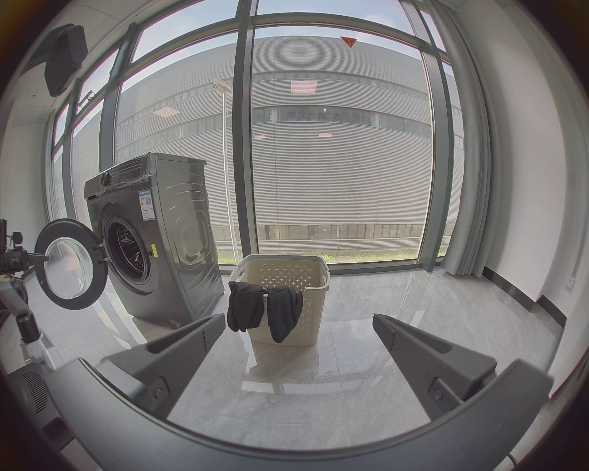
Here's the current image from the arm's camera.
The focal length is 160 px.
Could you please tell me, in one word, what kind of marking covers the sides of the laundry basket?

Holes

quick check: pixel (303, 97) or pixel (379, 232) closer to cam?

Pixel (303, 97).

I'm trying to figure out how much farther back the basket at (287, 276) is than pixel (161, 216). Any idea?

Approx. 31.0 cm.

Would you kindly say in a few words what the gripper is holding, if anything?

Nothing, it's empty

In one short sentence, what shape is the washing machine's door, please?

The washing machine's door is round.

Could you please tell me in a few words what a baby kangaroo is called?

A joey

